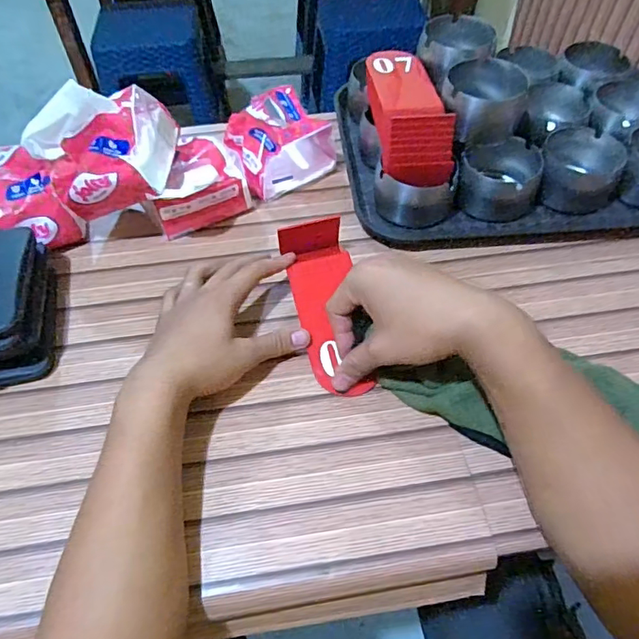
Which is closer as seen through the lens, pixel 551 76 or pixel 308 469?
pixel 308 469

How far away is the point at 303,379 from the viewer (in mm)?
420

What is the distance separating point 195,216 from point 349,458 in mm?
286

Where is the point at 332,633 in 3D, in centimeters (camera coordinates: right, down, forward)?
(2.4, 58.8, 92.1)

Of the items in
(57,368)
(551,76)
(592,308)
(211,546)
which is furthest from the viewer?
(551,76)

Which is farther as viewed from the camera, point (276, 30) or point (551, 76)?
point (276, 30)

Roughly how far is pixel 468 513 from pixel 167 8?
5.028 feet

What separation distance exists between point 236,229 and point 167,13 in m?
1.199

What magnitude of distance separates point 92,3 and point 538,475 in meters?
1.596

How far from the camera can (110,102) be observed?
44.5 centimetres

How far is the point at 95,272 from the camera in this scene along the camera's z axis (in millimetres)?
484

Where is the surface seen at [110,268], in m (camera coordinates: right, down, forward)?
(-0.206, -0.050, 0.487)

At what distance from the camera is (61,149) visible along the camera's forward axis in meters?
0.449

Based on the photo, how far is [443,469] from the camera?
374 millimetres

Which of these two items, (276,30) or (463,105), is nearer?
(463,105)

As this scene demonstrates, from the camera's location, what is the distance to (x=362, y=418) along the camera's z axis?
1.306 feet

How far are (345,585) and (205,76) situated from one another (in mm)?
1535

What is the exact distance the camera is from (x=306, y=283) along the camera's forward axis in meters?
0.455

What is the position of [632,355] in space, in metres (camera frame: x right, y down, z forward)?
(0.271, 0.032, 0.443)

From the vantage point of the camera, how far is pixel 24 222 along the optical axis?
18.21 inches

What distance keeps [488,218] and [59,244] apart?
441 millimetres

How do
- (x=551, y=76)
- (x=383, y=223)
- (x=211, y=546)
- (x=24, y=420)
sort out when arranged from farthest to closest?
1. (x=551, y=76)
2. (x=383, y=223)
3. (x=24, y=420)
4. (x=211, y=546)

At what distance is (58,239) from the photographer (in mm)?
501
